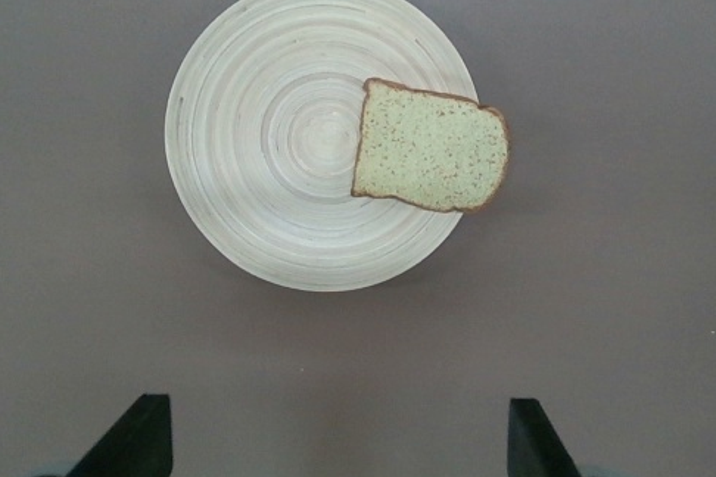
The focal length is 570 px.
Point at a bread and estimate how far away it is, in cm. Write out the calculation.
Pixel: (430, 146)
Edge pixels: (360, 136), (508, 164)
Size in the image = sqrt((508 - 360)^2 + (164 - 136)^2) = 151 px
Actual size ≈ 14.1 cm
Distance from the camera = focal length * actual size / size in the image = 570 * 14.1 / 151 = 53.2 cm
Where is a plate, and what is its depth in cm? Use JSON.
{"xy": [271, 143], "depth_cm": 56.8}
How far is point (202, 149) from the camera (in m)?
0.552
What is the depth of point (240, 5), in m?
0.509
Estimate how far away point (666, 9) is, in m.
0.552
